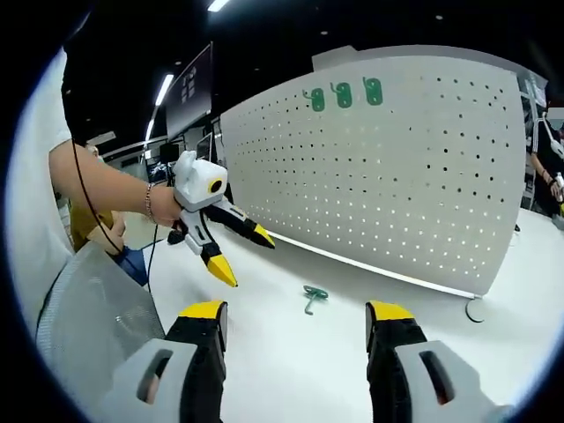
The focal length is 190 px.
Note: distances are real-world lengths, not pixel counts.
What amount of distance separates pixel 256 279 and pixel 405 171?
1.065ft

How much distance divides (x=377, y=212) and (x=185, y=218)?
0.302m

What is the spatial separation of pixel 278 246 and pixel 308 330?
0.838 feet

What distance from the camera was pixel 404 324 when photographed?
2.78 inches

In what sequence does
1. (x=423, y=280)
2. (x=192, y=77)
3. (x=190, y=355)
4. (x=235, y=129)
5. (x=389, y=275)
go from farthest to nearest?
(x=192, y=77) → (x=235, y=129) → (x=389, y=275) → (x=423, y=280) → (x=190, y=355)

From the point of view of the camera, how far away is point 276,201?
0.456 meters

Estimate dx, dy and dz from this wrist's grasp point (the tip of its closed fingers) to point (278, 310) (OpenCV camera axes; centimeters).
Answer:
(-3.5, 9.5, 14.4)

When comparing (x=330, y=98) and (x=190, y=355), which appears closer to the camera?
(x=190, y=355)

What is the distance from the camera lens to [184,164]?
0.724 ft

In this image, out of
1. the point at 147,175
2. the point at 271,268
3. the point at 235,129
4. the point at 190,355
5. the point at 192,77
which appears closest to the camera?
the point at 190,355

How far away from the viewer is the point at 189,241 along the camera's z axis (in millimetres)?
233

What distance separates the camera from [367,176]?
27.8 cm

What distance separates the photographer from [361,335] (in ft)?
0.676

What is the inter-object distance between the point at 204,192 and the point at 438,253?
372mm

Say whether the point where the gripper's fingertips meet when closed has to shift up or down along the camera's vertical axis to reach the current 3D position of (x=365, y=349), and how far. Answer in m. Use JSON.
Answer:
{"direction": "down", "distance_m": 0.116}

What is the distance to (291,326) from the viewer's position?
9.41 inches

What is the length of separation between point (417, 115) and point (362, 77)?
0.103m

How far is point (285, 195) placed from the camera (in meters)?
0.423

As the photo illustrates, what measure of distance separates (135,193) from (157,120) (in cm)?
537.2

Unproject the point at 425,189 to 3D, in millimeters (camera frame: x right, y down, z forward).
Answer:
(191, -40, 219)

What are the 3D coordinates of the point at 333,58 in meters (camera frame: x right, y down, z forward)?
(0.624, -2.444, 2.053)

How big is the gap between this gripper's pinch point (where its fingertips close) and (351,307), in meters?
0.175

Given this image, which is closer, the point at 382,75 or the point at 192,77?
the point at 382,75

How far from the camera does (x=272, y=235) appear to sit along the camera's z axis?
1.691 ft

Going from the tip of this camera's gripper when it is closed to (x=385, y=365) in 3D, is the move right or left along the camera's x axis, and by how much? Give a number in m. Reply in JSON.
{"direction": "right", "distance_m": 0.027}

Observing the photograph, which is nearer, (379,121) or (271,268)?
(379,121)

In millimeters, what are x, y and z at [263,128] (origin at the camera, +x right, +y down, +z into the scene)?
(-67, -206, 395)
